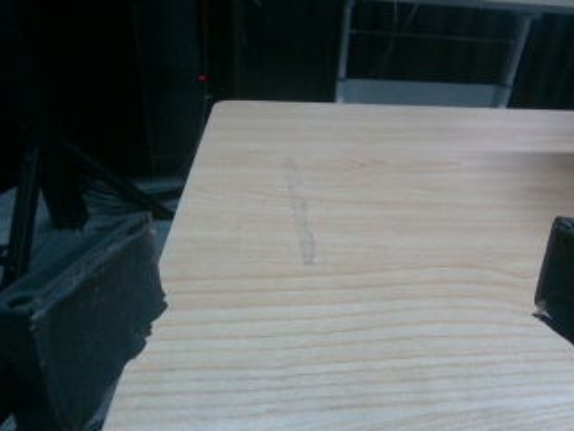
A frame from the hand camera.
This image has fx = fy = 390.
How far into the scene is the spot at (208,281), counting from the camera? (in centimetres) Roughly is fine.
20cm

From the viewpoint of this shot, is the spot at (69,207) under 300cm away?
yes

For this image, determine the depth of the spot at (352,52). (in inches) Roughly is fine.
48in

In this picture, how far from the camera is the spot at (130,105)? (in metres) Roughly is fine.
1.26m

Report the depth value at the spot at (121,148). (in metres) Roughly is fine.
1.34m

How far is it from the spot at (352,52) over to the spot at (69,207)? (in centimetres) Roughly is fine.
94cm

